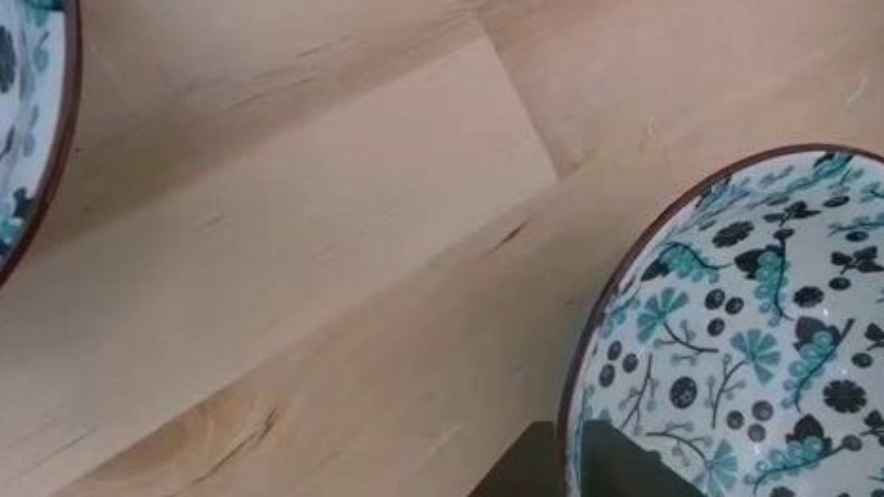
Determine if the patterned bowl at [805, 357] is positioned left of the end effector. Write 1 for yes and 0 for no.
0
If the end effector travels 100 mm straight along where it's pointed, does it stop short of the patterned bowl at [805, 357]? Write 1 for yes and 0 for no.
0
